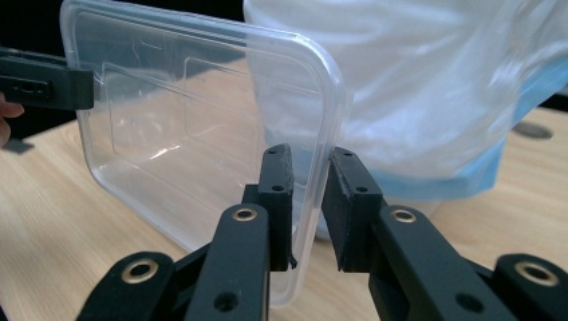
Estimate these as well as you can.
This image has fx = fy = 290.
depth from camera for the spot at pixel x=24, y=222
About 0.273 m.
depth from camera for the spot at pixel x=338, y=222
About 0.085 m.
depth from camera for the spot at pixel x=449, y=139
About 0.150 m.
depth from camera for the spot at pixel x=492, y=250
About 0.238 m.
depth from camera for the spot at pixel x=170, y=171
About 0.192 m.
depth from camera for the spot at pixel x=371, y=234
About 0.075 m.
